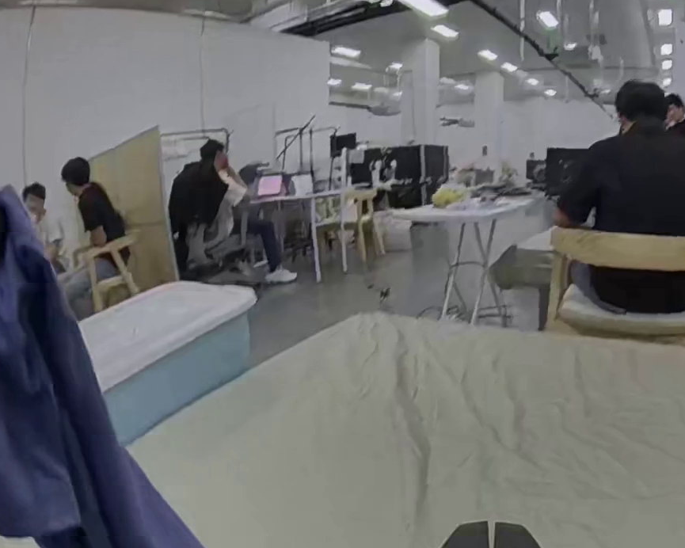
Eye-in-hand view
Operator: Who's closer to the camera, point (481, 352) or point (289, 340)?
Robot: Closer: point (481, 352)
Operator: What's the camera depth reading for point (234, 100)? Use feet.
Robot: Estimated at 18.6 ft.
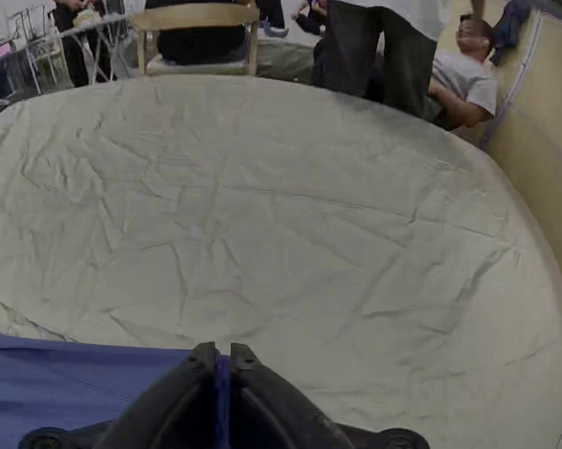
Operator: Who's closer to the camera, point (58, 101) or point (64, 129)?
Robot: Closer: point (64, 129)
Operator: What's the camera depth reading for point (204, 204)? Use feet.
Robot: Estimated at 1.0 ft.
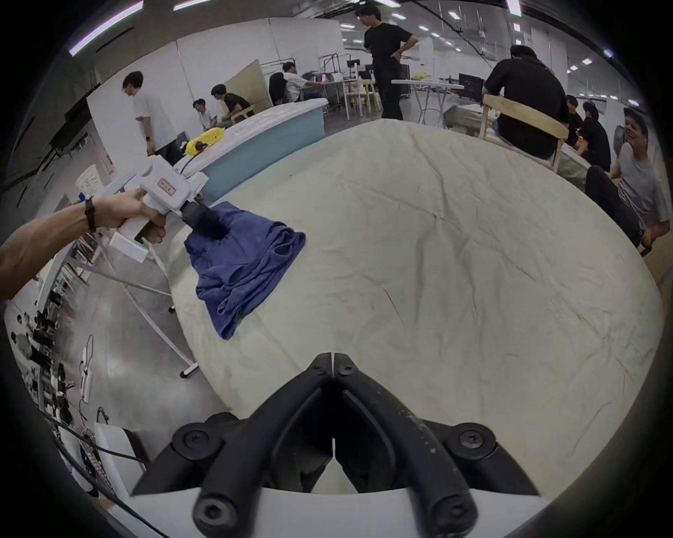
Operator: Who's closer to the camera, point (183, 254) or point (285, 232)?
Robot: Closer: point (285, 232)
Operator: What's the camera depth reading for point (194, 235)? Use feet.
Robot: Estimated at 1.2 ft.
